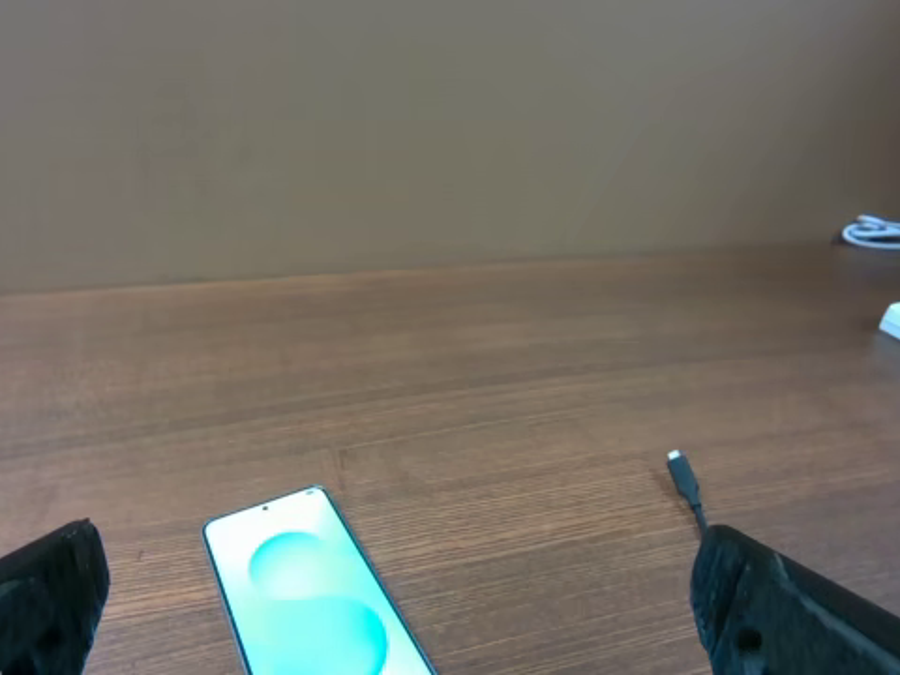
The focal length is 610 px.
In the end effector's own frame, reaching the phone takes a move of 4.2 cm to the left, 16.2 cm down and 12.0 cm forward.
